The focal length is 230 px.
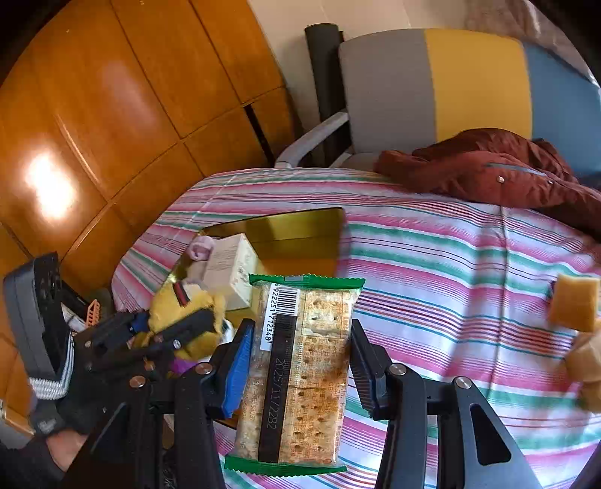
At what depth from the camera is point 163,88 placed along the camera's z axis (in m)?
0.61

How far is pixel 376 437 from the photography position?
156mm

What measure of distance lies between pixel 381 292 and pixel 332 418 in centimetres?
18.8

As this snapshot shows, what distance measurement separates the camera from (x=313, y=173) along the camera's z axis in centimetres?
48.4

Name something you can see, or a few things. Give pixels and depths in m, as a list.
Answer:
- cracker packet (300, 372): 0.097 m

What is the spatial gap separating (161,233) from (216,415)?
66.7 cm

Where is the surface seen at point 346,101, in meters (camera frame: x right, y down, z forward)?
(0.198, -0.676, 0.777)

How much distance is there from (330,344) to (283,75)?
150.8 centimetres

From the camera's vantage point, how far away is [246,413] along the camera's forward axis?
0.09 metres

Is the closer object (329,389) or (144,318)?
(329,389)

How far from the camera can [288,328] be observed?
0.11 m

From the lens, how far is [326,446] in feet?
0.25

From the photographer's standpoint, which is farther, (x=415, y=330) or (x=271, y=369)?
(x=415, y=330)

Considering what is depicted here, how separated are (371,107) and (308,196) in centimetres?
63.1

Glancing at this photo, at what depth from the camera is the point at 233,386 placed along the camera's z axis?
0.241 ft

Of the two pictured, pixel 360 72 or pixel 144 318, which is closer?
pixel 144 318

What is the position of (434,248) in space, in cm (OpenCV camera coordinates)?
(17.3, -2.0, 26.1)

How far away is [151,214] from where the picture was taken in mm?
777
